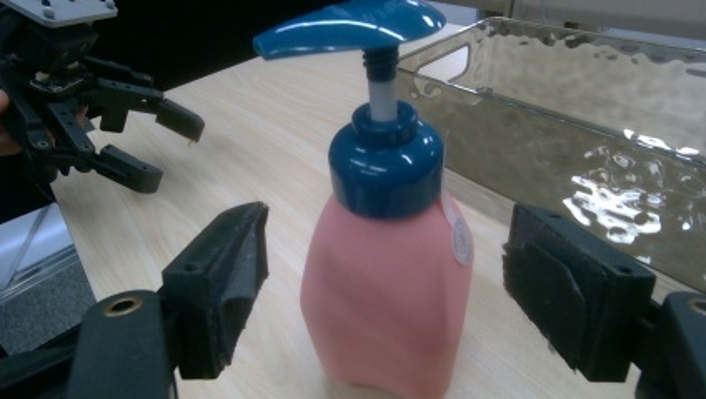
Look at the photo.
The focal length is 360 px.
Estimate the distance from the camera to the spot at pixel (x=690, y=283). Answer in cm.
Depth: 20.2 cm.
Is it the case that the spot at pixel (x=523, y=45) lies farther from the camera than the spot at pixel (x=498, y=220)? True or false?
True.
Distance to the spot at pixel (x=513, y=92) exceeds distance to the spot at pixel (x=546, y=276) by how much in cm?
Approximately 30.3 cm.
What's the distance from my viewpoint to the bottle at (x=387, y=291) in cm?
12.4 cm or so.
what's the real distance the bottle at (x=387, y=291) to the spot at pixel (x=690, y=283)
Answer in cm.
It comes to 19.5 cm.
Which is closer to where the photo was taken from, the spot at pixel (x=695, y=246) or the spot at pixel (x=238, y=258)?
The spot at pixel (x=238, y=258), it seems.
How far is the spot at pixel (x=523, y=45) from the spot at pixel (x=498, y=220) in cm?
About 20.2 cm.
